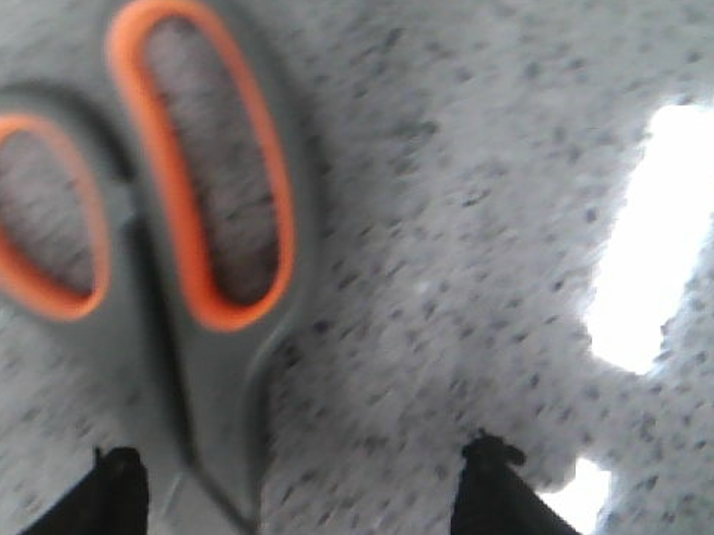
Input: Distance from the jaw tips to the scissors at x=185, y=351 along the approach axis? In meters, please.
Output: About 0.037 meters.
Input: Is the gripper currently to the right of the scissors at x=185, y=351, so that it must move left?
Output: Yes.
